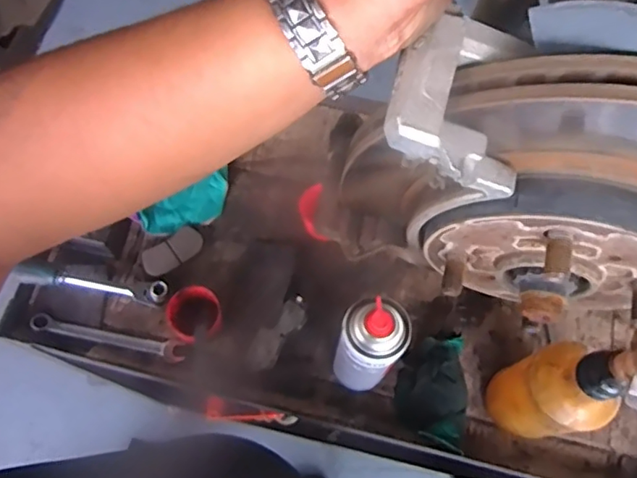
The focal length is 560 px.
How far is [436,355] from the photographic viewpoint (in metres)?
0.70

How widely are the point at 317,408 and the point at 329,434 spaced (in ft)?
2.53

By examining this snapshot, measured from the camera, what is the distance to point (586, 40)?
239 mm

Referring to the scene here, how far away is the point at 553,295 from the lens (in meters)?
0.31

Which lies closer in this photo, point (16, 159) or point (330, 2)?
point (330, 2)

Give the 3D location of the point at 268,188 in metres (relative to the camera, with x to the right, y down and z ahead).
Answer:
(-0.075, -0.075, 0.833)

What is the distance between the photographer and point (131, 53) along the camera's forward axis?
0.785ft

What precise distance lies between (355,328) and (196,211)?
13.89 inches

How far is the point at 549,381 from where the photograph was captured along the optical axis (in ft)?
1.82

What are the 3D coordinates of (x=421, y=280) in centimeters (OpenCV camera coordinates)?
(13.9, 5.7, 76.5)

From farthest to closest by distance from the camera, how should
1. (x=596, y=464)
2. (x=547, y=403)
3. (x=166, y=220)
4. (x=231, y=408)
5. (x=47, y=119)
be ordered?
1. (x=231, y=408)
2. (x=166, y=220)
3. (x=596, y=464)
4. (x=547, y=403)
5. (x=47, y=119)

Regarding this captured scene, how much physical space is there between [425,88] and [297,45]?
60 millimetres

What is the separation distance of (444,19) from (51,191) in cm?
19.9

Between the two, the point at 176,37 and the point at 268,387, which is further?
the point at 268,387

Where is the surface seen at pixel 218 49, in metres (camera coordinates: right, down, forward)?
(-0.042, -0.080, 0.233)

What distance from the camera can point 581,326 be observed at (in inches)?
29.43

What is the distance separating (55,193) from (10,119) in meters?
0.04

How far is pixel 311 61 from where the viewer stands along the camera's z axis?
232mm

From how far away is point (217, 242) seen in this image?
2.576ft

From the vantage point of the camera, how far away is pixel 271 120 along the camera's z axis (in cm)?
26.2

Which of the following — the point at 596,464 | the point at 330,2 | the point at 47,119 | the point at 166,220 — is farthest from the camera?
the point at 166,220

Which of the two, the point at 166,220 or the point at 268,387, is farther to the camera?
the point at 166,220

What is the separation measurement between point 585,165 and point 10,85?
0.27 metres
